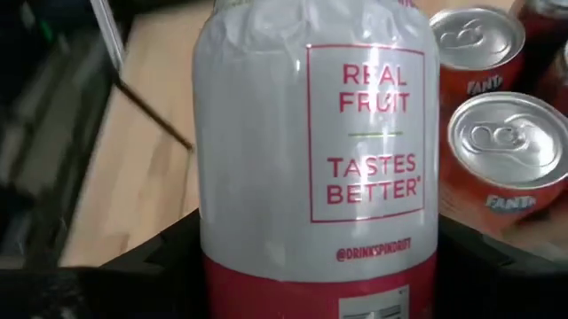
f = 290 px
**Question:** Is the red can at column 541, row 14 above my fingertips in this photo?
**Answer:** yes

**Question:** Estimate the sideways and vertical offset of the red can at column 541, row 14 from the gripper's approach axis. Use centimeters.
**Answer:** right by 13.0 cm, up by 7.6 cm

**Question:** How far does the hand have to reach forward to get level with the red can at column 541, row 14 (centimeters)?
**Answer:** about 8.2 cm

